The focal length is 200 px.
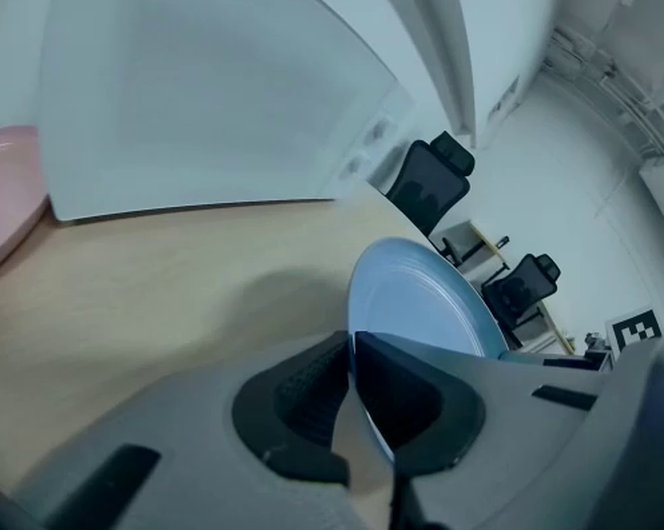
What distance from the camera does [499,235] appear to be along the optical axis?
2088 millimetres

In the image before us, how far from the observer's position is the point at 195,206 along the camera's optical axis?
0.712ft

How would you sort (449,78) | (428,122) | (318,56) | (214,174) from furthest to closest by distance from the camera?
1. (428,122)
2. (449,78)
3. (214,174)
4. (318,56)

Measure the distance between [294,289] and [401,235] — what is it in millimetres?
357

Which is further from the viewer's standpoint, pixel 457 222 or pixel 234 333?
pixel 457 222

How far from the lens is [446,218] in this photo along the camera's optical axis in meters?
2.443

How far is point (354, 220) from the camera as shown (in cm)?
41.0

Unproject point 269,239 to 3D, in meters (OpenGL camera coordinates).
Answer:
(-0.082, 0.032, -0.256)

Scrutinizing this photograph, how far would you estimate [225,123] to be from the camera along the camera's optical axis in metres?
0.144

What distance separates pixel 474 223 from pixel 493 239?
329 mm

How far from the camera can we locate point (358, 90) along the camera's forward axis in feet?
0.621

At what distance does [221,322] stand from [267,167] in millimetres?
176

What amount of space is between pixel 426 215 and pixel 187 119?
4.417ft

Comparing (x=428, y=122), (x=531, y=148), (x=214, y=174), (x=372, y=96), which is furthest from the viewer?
(x=531, y=148)

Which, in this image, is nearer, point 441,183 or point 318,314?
point 318,314

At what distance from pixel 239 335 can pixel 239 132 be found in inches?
7.44

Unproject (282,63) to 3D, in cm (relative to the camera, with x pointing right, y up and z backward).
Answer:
(-4.8, 17.2, -12.2)

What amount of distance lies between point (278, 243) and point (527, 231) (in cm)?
298.7

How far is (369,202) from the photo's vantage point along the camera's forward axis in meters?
0.521

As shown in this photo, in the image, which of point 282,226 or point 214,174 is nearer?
point 214,174

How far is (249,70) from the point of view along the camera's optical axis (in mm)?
113

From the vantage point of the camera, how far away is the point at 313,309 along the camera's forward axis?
23.2 cm

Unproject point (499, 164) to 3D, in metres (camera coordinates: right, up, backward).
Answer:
(2.110, 1.206, -1.849)
